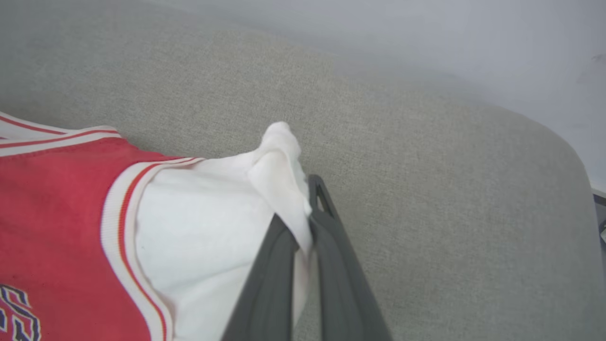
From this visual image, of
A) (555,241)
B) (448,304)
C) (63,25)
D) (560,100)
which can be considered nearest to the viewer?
(448,304)

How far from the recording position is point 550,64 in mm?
356

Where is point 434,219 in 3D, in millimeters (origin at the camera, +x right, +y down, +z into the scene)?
(127, 49, 220)

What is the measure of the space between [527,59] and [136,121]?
57.0 cm

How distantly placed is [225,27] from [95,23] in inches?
6.33

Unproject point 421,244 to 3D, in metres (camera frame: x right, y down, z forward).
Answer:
(0.109, 0.070, 0.210)

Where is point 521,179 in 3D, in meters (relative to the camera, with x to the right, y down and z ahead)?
(0.247, 0.012, 0.252)

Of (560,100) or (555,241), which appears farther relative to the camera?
(560,100)

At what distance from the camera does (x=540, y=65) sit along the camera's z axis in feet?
1.196

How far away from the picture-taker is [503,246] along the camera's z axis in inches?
8.67

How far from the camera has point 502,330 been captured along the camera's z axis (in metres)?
0.194

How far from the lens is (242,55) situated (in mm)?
274

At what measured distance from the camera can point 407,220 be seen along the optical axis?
217mm

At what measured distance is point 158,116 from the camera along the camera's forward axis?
0.749ft

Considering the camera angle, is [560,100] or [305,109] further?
[560,100]

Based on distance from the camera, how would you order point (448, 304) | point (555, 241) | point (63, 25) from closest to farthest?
point (448, 304) → point (555, 241) → point (63, 25)

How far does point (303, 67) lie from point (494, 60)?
1.155 ft

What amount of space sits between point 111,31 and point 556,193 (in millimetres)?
565

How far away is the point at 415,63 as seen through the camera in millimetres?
437

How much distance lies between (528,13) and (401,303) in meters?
0.427

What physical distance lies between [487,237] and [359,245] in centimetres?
13.2

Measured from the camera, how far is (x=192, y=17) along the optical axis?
0.297 m
